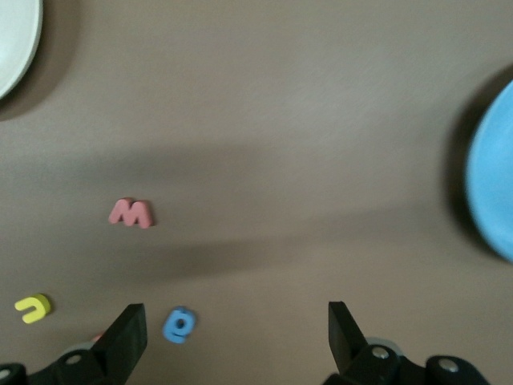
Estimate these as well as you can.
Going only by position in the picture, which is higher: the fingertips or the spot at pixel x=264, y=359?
In the picture, the fingertips appear higher than the spot at pixel x=264, y=359.
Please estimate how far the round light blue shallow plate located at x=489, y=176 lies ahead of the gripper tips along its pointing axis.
I'd say 11.8 centimetres.
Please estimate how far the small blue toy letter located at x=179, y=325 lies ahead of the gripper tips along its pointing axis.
I'd say 12.8 centimetres.
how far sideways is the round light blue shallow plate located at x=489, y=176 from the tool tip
It comes to 22.0 centimetres to the right.
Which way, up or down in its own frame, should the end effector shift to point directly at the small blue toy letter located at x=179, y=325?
You'd move down.
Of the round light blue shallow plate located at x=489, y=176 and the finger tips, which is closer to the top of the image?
The round light blue shallow plate located at x=489, y=176 is nearer the top of the image than the finger tips.
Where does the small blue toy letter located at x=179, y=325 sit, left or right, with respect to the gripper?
Confirmed: left.
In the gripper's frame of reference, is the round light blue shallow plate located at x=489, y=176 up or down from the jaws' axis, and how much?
The gripper should go 6.2 centimetres up.
